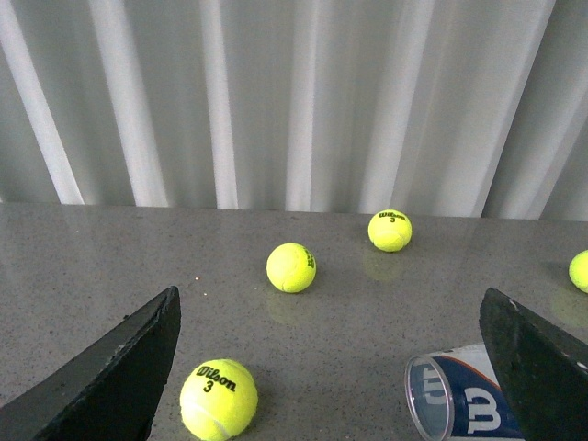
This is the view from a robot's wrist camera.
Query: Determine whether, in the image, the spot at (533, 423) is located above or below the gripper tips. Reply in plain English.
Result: In the image, the spot at (533, 423) is below the gripper tips.
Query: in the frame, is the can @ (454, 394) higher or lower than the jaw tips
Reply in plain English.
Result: The can @ (454, 394) is lower in the frame.
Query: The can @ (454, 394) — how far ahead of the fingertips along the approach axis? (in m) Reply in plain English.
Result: Along the gripper's pointing direction, the can @ (454, 394) lies ahead of the fingertips by 0.098 m.
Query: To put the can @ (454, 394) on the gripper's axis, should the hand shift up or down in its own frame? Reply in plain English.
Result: In the gripper's frame, the vertical direction toward the can @ (454, 394) is down.
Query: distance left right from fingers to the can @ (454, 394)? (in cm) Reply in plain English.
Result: In the left-right direction, the can @ (454, 394) is displaced from the claw by 11.4 cm right.
